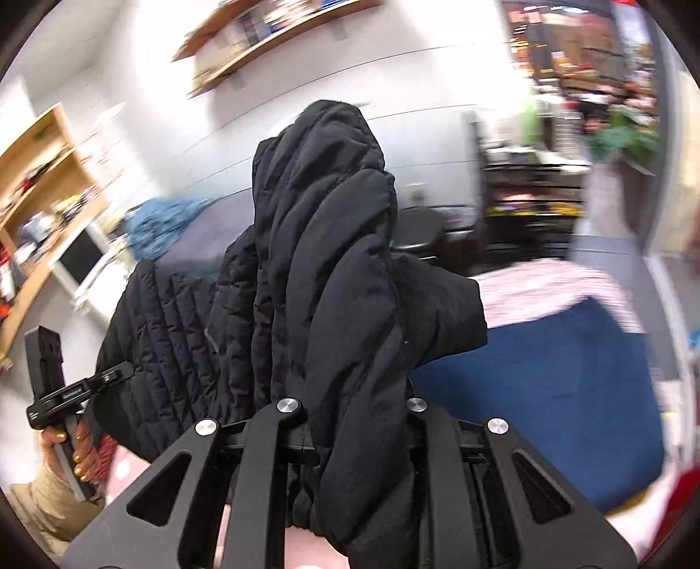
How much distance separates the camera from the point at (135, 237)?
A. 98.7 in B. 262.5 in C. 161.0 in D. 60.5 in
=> D
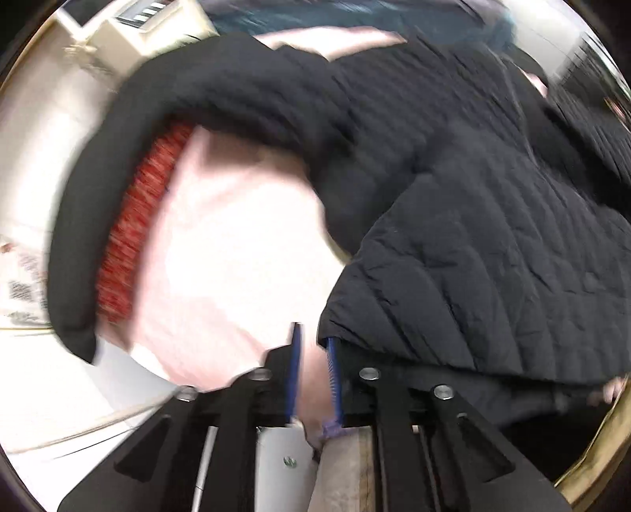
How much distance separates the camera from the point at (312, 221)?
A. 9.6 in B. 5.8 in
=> A
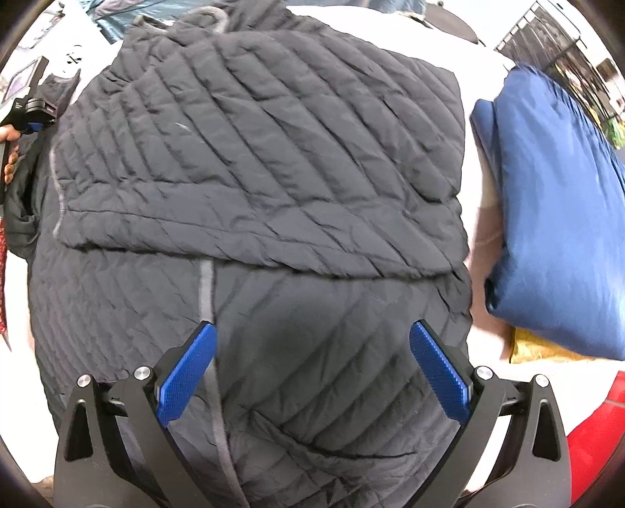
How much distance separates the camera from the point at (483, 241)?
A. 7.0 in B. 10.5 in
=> A
